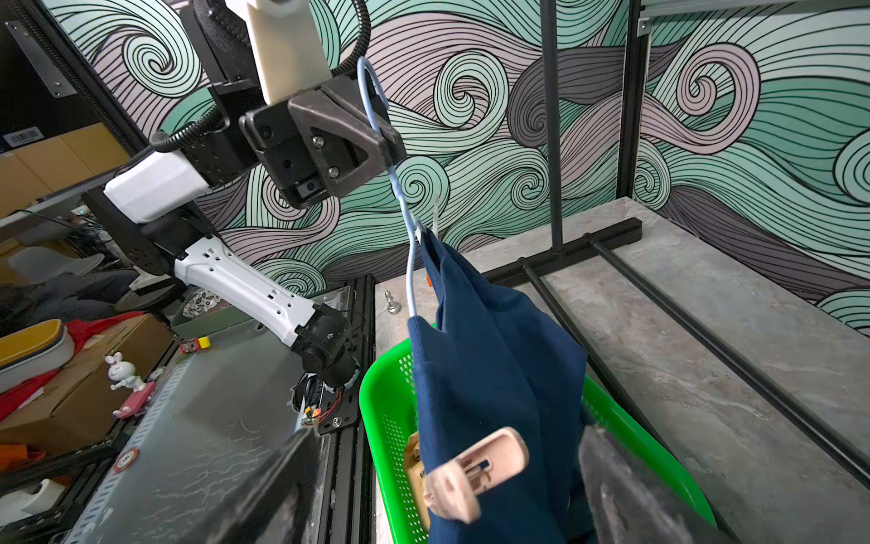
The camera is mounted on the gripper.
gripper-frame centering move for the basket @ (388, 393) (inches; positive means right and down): [-3, 11]
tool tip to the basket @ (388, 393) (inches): 16
